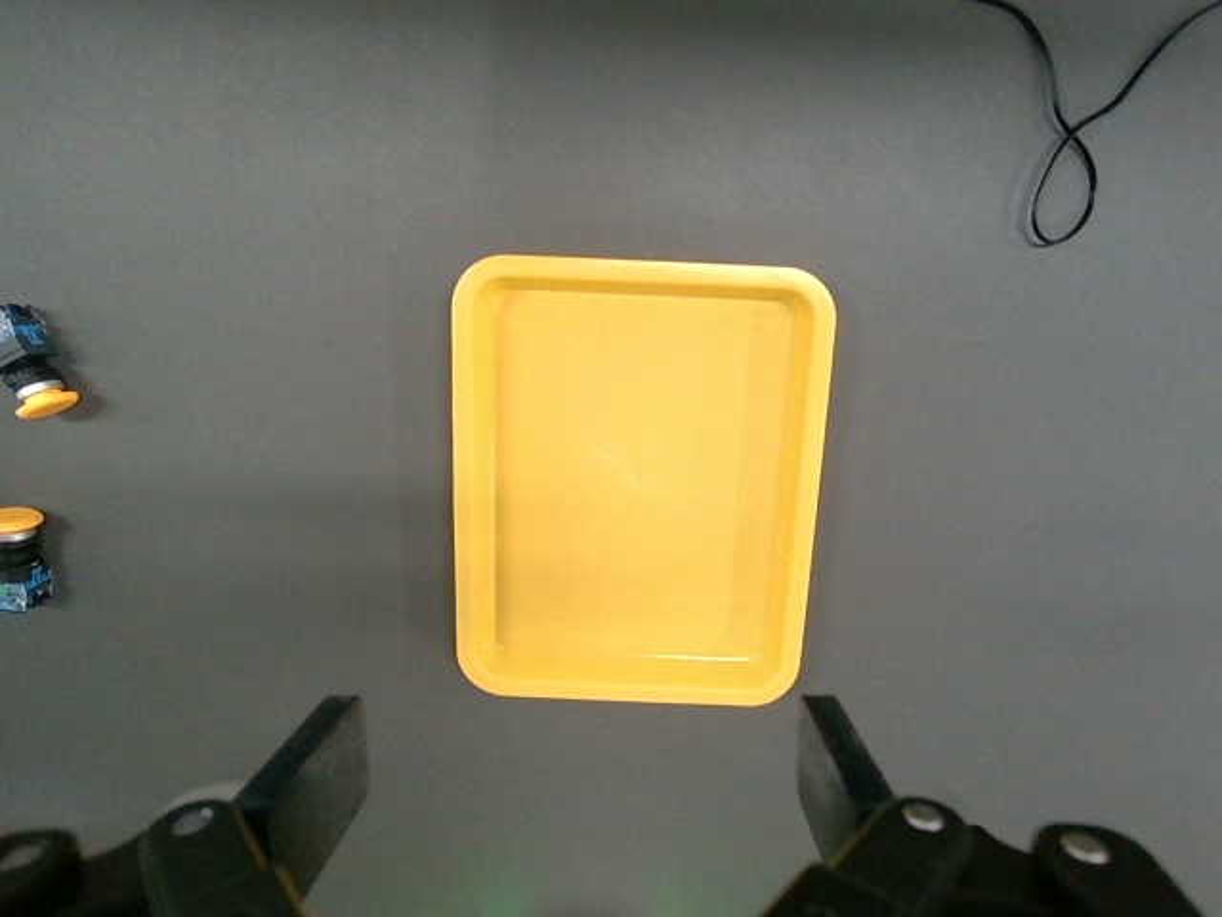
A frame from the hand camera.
Prompt: Judging by the image, how wide do you think the yellow tray is?
Response: 266 millimeters

Prompt: Checking: how far is the yellow tray from my camera right now?
Response: 561 millimeters

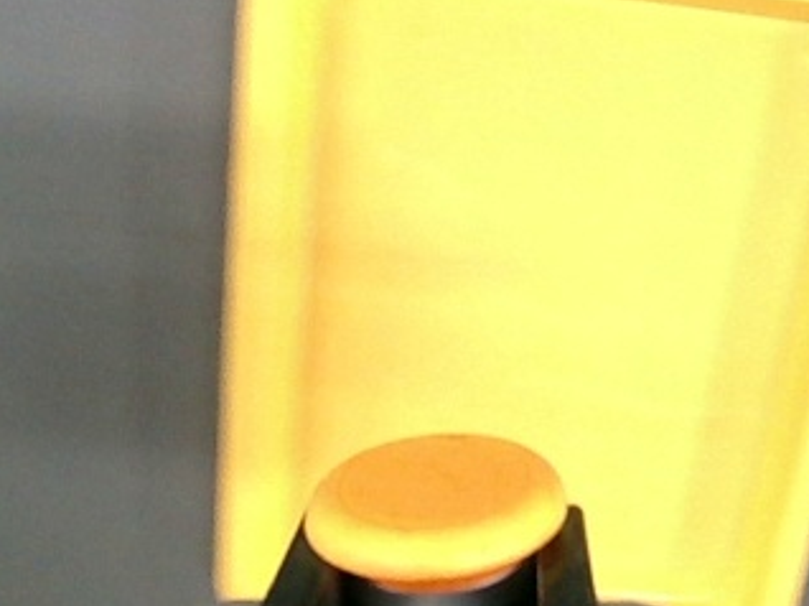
Prompt: Judging by the image, how wide do you think the yellow-capped black push-button is?
Response: 38 millimeters

Prompt: Checking: how far is the yellow-capped black push-button from my camera right now?
Response: 142 millimeters

